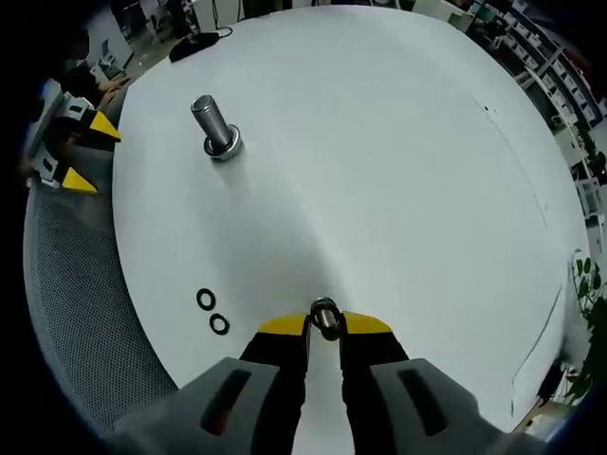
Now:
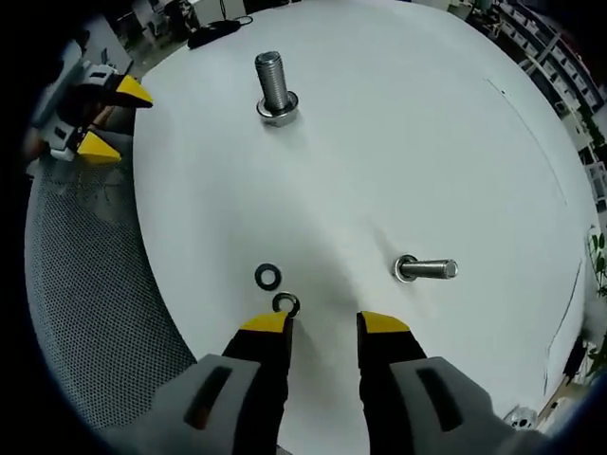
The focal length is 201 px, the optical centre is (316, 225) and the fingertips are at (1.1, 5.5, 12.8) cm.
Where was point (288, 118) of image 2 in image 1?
[231, 154]
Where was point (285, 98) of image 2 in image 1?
[227, 134]
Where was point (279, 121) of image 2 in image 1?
[223, 157]
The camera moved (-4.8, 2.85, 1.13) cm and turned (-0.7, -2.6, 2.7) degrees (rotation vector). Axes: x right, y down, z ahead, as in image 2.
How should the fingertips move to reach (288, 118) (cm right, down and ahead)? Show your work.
Match in image 1: (231, 154)
Lens distortion: too large to triangulate
Depth ≈ 15.5 cm
Right of the camera ≈ -2.4 cm
Down from the camera ≈ -9.3 cm
From the fingertips = (right, down, depth) - fingertips = (-2.4, -9.3, 15.5) - (1.1, 5.5, 12.8) = (-3.5, -14.8, 2.7) cm
Is that point where the fingertips would close? no
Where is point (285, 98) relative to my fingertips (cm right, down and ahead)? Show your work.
Match in image 1: (227, 134)
Lens distortion: too large to triangulate
Depth ≈ 13.8 cm
Right of the camera ≈ -2.6 cm
Down from the camera ≈ -10.4 cm
From the fingertips = (right, down, depth) - fingertips = (-2.6, -10.4, 13.8) - (1.1, 5.5, 12.8) = (-3.7, -15.9, 1.0) cm
Is that point where the fingertips would close? no
